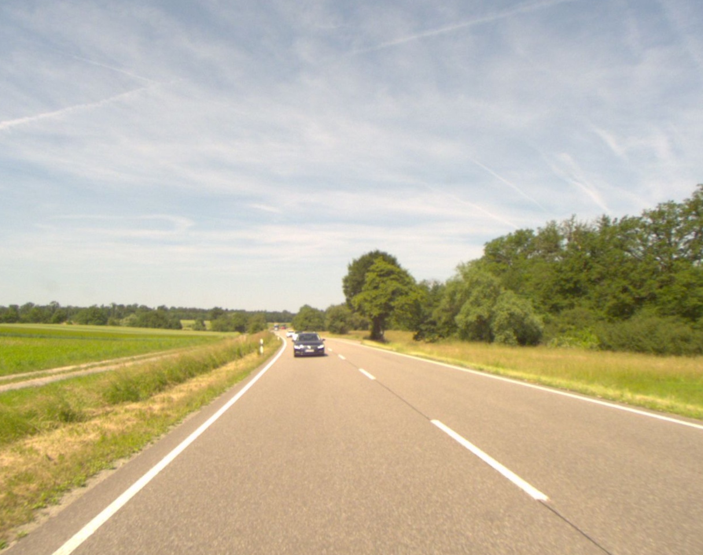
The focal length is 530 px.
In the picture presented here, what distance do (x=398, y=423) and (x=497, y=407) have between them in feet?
9.08

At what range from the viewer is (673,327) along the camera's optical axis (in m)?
60.0

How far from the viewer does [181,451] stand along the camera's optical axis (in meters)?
7.12

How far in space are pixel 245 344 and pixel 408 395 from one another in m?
26.1

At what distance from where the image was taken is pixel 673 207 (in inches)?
3100

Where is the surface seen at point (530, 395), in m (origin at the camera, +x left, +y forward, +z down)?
(-4.27, 12.87, 2.88)

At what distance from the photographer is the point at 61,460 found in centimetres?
664

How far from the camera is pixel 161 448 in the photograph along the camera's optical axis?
7491 mm

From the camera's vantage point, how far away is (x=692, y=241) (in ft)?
235

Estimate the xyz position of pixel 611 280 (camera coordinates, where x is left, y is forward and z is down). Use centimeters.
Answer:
(-3609, 7778, 91)

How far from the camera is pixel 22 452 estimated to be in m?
7.03

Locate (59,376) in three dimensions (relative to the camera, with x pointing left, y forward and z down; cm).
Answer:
(1098, 1860, 369)

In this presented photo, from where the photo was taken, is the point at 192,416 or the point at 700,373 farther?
the point at 700,373

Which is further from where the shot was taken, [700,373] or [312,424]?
[700,373]

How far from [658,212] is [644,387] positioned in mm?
62173

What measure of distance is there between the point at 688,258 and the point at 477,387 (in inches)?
2860

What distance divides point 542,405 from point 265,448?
648 cm

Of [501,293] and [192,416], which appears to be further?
[501,293]

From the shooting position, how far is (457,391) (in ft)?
45.4

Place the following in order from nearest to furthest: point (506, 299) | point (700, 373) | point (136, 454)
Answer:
1. point (136, 454)
2. point (700, 373)
3. point (506, 299)

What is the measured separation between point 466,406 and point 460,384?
449 cm

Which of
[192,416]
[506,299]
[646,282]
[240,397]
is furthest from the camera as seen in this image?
[646,282]

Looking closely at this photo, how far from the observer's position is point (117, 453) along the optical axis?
6.99 metres
